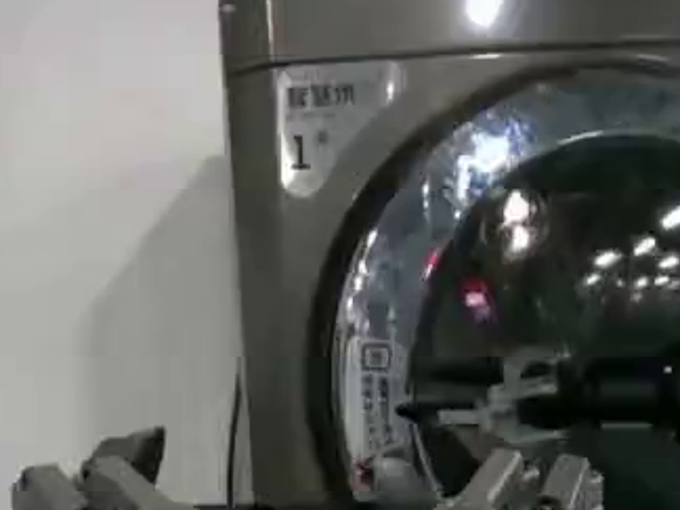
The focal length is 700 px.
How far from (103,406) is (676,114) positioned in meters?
1.11

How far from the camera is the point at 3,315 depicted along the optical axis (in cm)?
133.7

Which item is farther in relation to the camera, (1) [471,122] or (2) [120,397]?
(2) [120,397]

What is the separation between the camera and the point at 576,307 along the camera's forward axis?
27.50 inches

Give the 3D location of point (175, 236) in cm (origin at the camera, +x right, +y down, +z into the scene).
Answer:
(-34.3, -3.9, 141.2)

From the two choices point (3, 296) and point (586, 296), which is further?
point (3, 296)

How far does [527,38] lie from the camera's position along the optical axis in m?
0.68

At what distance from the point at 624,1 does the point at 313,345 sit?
0.45 metres

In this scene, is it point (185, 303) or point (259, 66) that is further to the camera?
point (185, 303)

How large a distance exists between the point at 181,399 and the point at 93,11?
0.84 m

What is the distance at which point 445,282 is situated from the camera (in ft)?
2.12

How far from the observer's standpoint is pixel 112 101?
1.43 m

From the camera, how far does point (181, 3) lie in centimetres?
148.3

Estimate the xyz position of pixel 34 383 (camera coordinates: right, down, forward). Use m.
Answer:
(-0.614, 0.257, 1.327)

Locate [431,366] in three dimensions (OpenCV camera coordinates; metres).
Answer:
(0.079, 0.099, 0.621)

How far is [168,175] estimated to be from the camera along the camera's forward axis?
4.684 ft

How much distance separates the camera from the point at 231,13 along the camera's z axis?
669 mm

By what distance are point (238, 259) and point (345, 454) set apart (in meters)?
0.21

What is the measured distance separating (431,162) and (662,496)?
0.39 m

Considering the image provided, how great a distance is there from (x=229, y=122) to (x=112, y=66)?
90.2cm

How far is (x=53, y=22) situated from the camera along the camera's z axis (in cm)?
143.5
